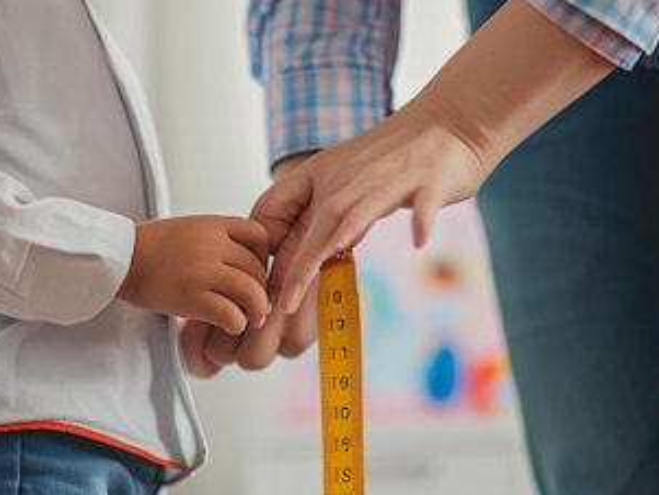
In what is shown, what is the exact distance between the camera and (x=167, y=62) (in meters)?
3.28

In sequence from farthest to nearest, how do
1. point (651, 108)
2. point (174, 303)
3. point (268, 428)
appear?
1. point (268, 428)
2. point (651, 108)
3. point (174, 303)

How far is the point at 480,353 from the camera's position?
10.0 ft

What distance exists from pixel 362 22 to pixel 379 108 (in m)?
0.08

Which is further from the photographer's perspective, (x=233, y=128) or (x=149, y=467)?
(x=233, y=128)

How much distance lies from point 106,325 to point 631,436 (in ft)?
1.55

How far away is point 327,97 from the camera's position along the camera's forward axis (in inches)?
53.7

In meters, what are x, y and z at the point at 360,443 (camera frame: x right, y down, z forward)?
(0.02, 0.15, 1.16)

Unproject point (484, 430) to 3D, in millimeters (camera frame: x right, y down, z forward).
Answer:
(266, 313, 2672)

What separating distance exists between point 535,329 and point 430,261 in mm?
1752

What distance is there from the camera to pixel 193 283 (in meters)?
1.09

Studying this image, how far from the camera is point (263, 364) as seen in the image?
50.8 inches

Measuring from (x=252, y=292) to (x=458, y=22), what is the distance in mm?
2194

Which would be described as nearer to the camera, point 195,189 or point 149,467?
point 149,467

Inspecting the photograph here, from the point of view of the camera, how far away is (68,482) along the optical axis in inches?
42.5

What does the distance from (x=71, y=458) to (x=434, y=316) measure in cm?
205

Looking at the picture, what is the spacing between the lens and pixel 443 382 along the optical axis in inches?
119

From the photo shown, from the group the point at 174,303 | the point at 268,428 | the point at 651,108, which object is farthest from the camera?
the point at 268,428

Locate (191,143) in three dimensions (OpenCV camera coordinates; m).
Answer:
(-0.29, -0.22, 3.26)

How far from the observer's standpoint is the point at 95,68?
123 cm

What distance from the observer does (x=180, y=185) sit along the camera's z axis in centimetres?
324

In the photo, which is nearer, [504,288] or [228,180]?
[504,288]

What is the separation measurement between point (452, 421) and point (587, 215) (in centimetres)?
145
